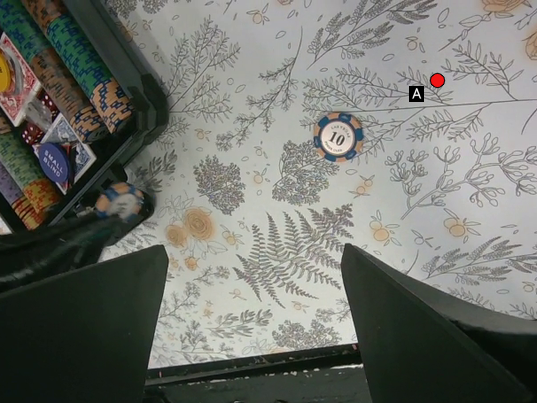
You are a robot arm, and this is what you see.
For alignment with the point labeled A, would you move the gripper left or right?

right

